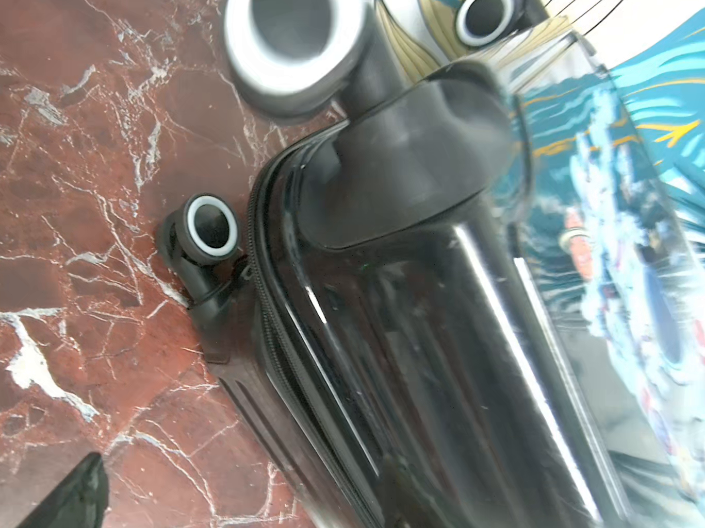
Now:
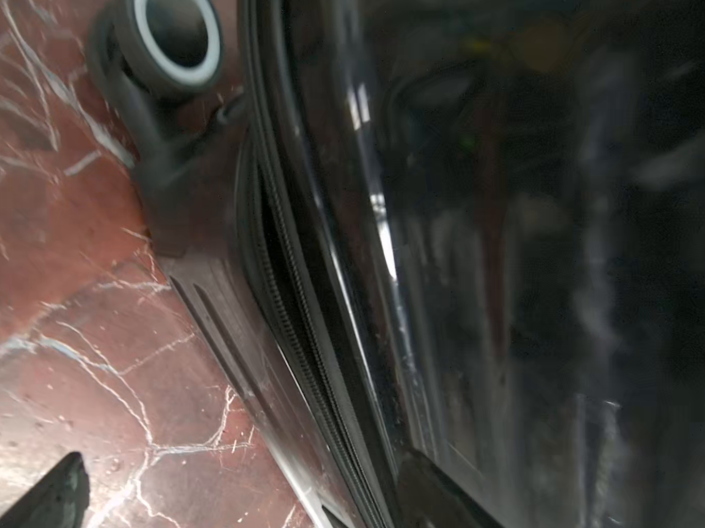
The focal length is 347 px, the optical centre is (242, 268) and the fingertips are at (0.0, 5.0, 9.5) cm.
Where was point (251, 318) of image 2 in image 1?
[278, 402]
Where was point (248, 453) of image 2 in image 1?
[293, 524]
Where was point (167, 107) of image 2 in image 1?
[207, 268]
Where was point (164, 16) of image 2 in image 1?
[203, 219]
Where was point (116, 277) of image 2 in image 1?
[181, 383]
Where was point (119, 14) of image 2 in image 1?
[179, 225]
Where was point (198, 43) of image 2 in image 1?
[223, 232]
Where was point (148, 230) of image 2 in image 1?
[200, 346]
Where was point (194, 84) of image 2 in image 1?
[223, 255]
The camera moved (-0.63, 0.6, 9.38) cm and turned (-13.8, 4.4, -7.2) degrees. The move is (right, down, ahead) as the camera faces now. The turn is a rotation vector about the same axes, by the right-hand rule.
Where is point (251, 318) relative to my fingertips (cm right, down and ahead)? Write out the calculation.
Match in image 1: (278, 402)
Lens distortion: small, but non-square pixels can throw off triangulation
Estimated depth ~ 13.4 cm
Right of the camera = (x - centre x) * depth / focal length = (251 - 242) * 13.4 / 347 = 0.3 cm
Down from the camera = (y - centre y) * depth / focal length = (318 - 268) * 13.4 / 347 = 1.9 cm
Offset = (right, down, depth) - fingertips = (0.3, 1.9, 13.4) - (0.0, 5.0, 9.5) = (0.3, -3.1, 3.9) cm
Would the fingertips close on that exact spot? no
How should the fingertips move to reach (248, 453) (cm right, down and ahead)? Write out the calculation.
Match in image 1: (293, 524)
Lens distortion: small, but non-square pixels can throw off triangulation
Estimated depth ~ 27.2 cm
Right of the camera ~ 0.5 cm
Down from the camera ~ 13.6 cm
Offset = (right, down, depth) - fingertips = (0.5, 13.6, 27.2) - (0.0, 5.0, 9.5) = (0.5, 8.6, 17.7) cm
Would the fingertips close on that exact spot? no
